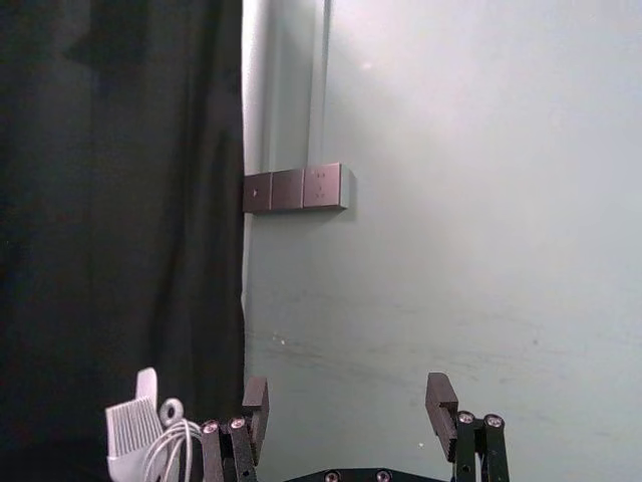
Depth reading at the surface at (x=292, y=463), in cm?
84.0
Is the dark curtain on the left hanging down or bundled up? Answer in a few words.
Hanging down
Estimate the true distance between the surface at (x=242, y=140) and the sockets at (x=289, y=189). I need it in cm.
19.9
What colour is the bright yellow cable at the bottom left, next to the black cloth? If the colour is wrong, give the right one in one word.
White
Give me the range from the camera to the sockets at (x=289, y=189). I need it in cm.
83.8
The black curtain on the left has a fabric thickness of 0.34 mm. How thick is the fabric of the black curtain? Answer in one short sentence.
The curtain fabric is 0.34 mm thick.
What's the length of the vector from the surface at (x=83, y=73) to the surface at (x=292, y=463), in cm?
87.9
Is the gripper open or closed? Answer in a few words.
It is open
